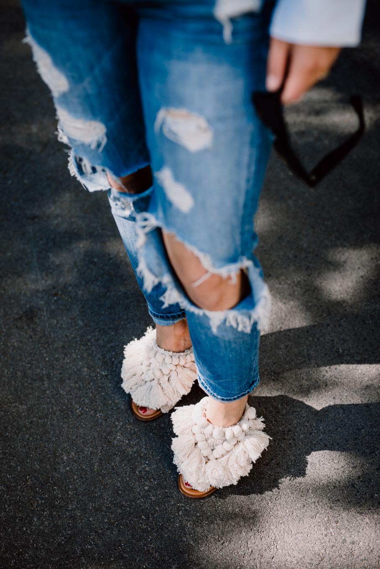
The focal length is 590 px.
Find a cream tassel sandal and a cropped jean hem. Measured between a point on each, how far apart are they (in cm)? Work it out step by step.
Cream tassel sandal: at (215, 448), depth ≈ 119.8 cm
Cropped jean hem: at (226, 399), depth ≈ 113.2 cm
Gap across the image ≈ 11.5 cm
Depth gap = 119.8 - 113.2 = 6.6 cm
Total distance = √(gap across the image² + depth gap²) = √(11.5² + 6.6²) = 13.3 cm
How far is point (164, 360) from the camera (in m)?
1.335
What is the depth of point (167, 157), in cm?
79.4
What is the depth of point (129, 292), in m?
1.593
